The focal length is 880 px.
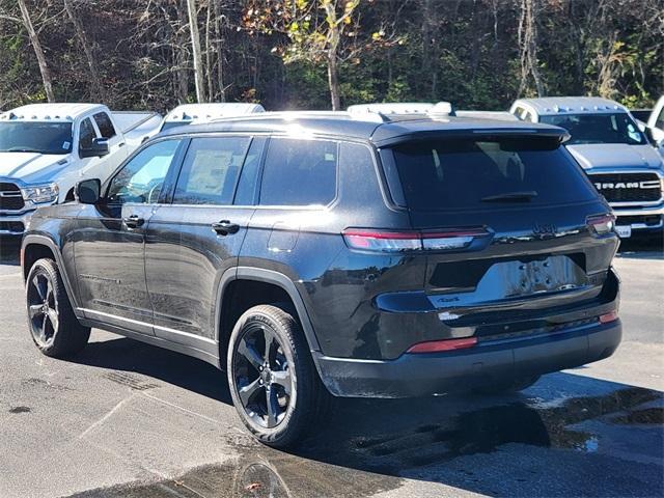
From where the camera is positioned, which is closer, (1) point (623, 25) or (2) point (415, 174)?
(2) point (415, 174)

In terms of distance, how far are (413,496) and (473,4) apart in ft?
76.7

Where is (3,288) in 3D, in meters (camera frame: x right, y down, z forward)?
(-3.76, 0.46, 10.05)

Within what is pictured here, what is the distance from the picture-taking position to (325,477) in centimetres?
452

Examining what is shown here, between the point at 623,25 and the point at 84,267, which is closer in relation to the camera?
the point at 84,267

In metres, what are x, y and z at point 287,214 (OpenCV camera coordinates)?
(-0.25, -0.19, 4.88)

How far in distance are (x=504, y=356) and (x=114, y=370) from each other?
3.33 metres

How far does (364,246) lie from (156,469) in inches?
63.5

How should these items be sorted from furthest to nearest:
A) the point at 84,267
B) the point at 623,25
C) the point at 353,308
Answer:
the point at 623,25
the point at 84,267
the point at 353,308

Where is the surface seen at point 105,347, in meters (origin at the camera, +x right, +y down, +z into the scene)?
(-1.91, 0.83, 7.40)

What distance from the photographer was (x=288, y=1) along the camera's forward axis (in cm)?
2002

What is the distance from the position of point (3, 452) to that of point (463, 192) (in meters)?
2.89

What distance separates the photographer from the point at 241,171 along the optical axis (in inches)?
211

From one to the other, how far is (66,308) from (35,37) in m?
18.3

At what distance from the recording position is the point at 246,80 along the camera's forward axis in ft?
85.3

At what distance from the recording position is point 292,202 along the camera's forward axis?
495 cm

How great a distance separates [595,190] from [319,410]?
205cm

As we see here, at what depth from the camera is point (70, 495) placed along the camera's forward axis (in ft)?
14.0

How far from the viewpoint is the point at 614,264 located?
11234mm

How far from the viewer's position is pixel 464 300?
173 inches

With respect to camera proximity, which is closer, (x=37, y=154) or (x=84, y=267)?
(x=84, y=267)

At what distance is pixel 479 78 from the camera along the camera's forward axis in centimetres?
2564

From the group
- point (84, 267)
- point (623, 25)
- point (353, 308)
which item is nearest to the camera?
point (353, 308)
